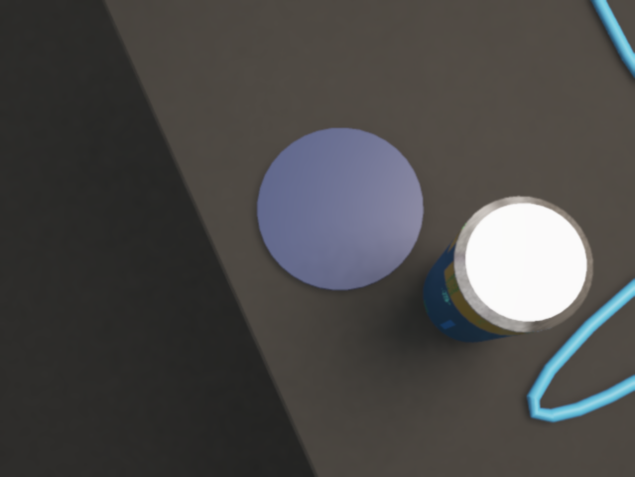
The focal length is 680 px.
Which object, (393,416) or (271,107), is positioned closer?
(393,416)

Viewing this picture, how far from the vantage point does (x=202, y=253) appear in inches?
41.67

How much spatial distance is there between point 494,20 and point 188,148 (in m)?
0.20

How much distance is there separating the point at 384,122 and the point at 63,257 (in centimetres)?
79.9

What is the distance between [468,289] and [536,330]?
0.03m

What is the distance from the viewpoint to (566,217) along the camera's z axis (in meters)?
0.26

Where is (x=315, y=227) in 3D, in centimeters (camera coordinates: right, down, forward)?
(-0.1, -0.7, 39.9)

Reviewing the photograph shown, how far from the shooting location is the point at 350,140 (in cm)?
40.7

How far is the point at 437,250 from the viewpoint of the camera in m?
0.40

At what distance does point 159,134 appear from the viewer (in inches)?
43.24

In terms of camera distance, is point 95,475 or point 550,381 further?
point 95,475

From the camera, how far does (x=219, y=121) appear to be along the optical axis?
0.42 meters

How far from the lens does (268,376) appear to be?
3.342 feet

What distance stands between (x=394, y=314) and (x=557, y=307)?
5.69 inches

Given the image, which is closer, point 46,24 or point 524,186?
point 524,186

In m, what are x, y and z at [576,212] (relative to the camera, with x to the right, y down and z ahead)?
(0.151, -0.015, 0.396)

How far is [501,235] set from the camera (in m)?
0.26

